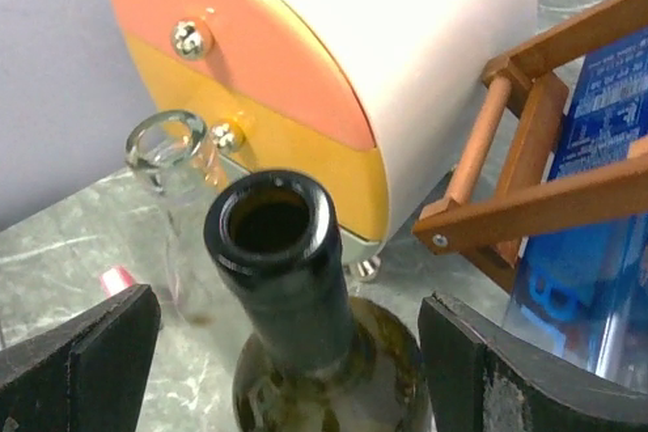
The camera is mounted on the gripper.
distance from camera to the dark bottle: 7 inches
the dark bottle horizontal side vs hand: right
